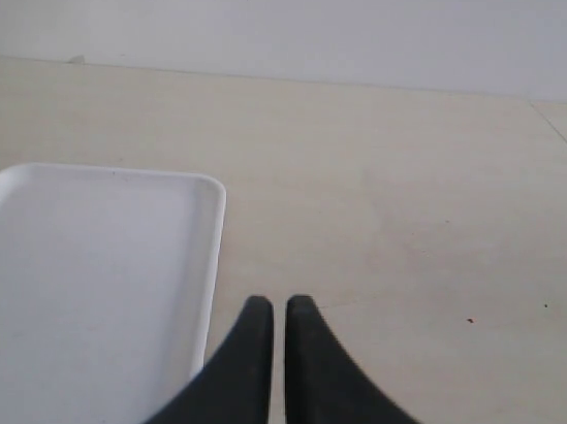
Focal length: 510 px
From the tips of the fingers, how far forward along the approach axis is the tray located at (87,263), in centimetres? It's 21.3 cm.
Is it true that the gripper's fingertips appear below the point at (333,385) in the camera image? No.
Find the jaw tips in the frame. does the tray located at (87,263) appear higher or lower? In the frame, the tray located at (87,263) appears higher than the jaw tips.
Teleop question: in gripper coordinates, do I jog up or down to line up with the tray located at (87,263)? You'd move down.
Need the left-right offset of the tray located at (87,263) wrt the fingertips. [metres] It comes to 0.134 m to the left.
